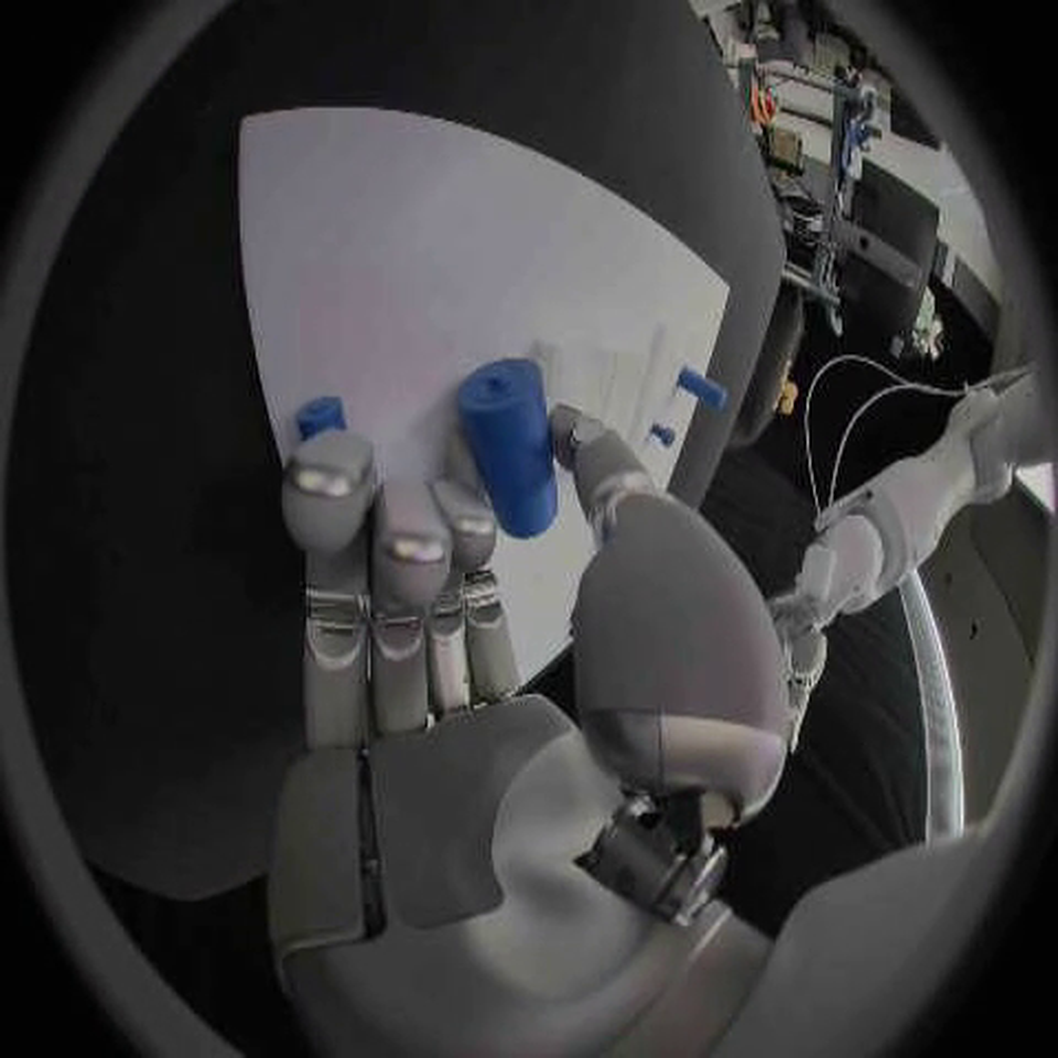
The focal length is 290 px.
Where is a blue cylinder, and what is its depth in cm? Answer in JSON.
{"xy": [501, 406], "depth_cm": 10.0}
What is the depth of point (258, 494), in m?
0.080
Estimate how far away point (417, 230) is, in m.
0.073
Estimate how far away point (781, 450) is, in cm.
203.2
